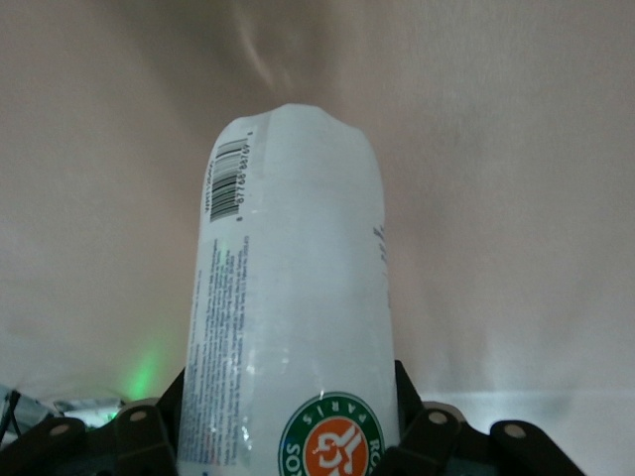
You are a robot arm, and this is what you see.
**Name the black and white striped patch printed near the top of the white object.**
A barcode.

**I want to know how far the surface at x=347, y=426 is from the camera. (Unit: millimeters) Just the number.**
107

**What's the depth of the surface at x=260, y=37 in this frame in millimeters? Just the number.**
207

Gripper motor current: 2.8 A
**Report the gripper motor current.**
2.8 A

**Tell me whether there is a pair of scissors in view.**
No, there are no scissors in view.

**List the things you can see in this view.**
A white cylindrical container with a label, black gripper parts on both sides of it, and a plain pale surface behind.

**what depth is the surface at x=569, y=133 at
(Unit: millimeters) Just the number.**
231

